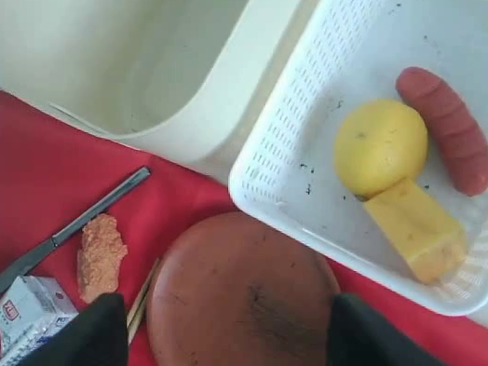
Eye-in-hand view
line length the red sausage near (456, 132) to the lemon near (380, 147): 54 mm
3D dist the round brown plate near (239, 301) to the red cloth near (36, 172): 230 mm
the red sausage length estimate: 92 mm
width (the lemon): 59 mm
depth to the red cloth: 430 mm
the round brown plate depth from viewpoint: 340 mm
